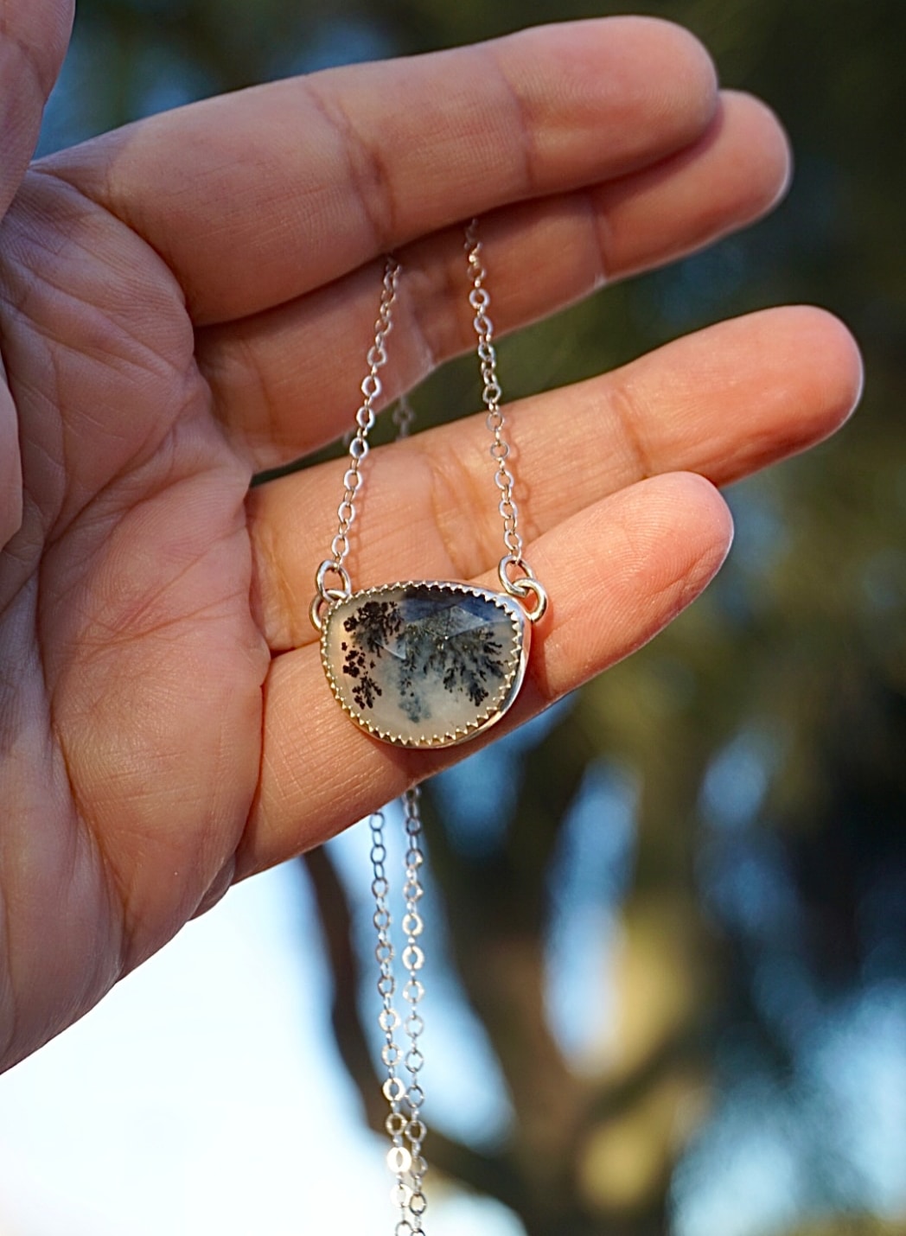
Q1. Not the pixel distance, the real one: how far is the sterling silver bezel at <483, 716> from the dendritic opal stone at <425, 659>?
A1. 0.4 inches

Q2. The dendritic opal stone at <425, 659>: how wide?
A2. 0.9 inches

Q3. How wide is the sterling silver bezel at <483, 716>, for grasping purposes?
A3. 0.9 inches

